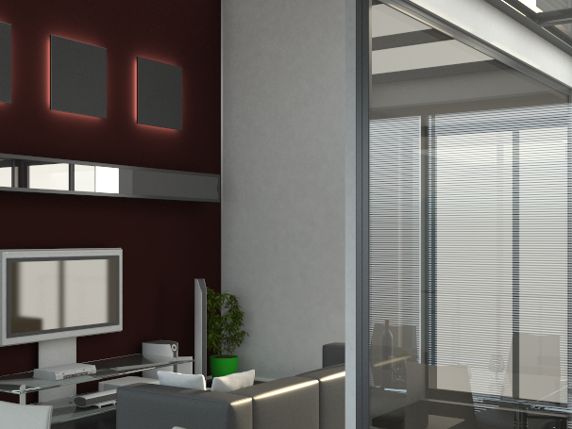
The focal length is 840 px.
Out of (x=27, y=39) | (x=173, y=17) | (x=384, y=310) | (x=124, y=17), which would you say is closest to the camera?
(x=384, y=310)

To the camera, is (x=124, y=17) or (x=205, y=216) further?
(x=205, y=216)

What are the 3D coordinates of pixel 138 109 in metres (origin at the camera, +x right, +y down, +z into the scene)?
(-1.49, -1.05, 8.45)

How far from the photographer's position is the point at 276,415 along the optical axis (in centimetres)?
509

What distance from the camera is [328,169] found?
8.84 m

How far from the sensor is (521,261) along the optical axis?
307 cm

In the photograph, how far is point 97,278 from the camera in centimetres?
776

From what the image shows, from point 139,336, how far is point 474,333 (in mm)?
5813

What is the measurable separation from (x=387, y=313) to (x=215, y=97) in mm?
6566

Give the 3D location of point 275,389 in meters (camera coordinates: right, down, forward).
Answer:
(-0.07, 1.08, 5.14)

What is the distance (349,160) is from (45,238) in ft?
15.5

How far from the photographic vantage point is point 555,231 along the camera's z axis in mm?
3004

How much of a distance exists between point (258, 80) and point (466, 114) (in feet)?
20.8

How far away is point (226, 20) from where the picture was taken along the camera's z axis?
380 inches

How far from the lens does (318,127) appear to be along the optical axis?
8.92 meters

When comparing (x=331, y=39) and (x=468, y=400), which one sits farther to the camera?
(x=331, y=39)

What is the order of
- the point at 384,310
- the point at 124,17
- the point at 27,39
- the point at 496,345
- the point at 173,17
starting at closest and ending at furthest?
the point at 496,345 < the point at 384,310 < the point at 27,39 < the point at 124,17 < the point at 173,17

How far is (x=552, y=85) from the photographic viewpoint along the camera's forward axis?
3024 millimetres

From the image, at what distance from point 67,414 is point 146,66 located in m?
3.62

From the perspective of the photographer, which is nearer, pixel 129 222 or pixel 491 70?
pixel 491 70

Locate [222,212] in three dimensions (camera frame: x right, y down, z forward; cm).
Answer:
(-73, -2, 962)

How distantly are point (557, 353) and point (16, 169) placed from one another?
513 centimetres

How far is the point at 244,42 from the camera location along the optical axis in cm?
950
